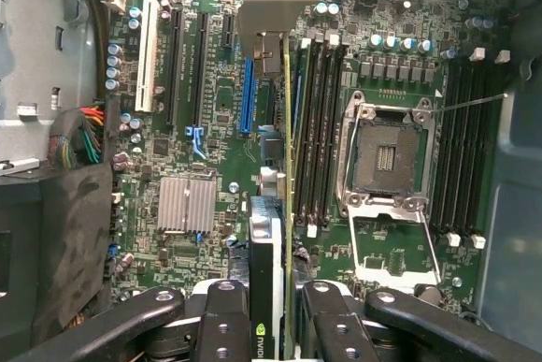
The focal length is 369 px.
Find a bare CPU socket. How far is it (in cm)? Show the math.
Location: (389, 160)
Opposite edges: (382, 194), (390, 122)
Apparent size = sqrt((390 - 382)^2 + (194 - 122)^2) = 72 px
Physical size: about 5.9 cm
Distance = focal length * physical size / apparent size = 369 * 5.9 / 72 = 30.2 cm
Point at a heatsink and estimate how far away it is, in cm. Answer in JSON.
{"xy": [186, 201], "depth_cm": 29.7}
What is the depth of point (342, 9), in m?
0.292
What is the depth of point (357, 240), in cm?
30.6
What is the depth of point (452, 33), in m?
0.295
